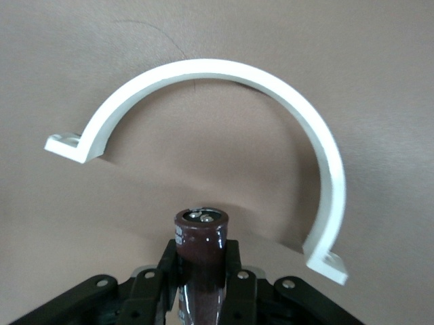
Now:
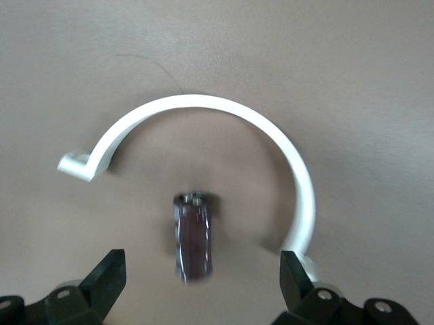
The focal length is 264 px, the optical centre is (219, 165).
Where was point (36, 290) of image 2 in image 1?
[17, 303]
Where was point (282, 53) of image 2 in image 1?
[302, 16]
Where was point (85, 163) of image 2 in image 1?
[75, 145]
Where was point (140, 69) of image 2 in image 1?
[140, 37]
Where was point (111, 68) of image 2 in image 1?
[106, 36]
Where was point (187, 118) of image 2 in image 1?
[194, 94]
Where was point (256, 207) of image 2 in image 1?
[274, 196]
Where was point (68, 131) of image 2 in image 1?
[56, 112]
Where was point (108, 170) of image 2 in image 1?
[102, 157]
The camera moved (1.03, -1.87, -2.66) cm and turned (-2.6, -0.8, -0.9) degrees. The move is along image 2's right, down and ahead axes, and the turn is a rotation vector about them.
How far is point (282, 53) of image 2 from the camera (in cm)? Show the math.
In image 1: (302, 16)
Lens distortion: small
With the camera's turn undone = (302, 16) rotated by (2.6, 0.8, 0.9) degrees = (311, 0)
Disparity in y = 0 - 53 = -53 px
Pixels from centre = 0 - 165 = -165 px
Depth = (focal length * move down - pixels from centre * move ahead) / disparity = (264 * (-1.87) - (-165) * (-2.66)) / (-53) = (-493.68 - 438.9) / (-53) = -932.58 / (-53) = 17.6 cm
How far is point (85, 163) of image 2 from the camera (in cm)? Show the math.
In image 1: (75, 145)
Lens distortion: small
With the camera's turn undone = (75, 145) rotated by (2.6, 0.8, 0.9) degrees = (80, 131)
Disparity in y = 131 - 163 = -32 px
Pixels from centre = 131 - 165 = -34 px
Depth = (focal length * move down - pixels from centre * move ahead) / disparity = (264 * (-1.87) - (-34) * (-2.66)) / (-32) = (-493.68 - 90.44) / (-32) = -584.12 / (-32) = 18.3 cm
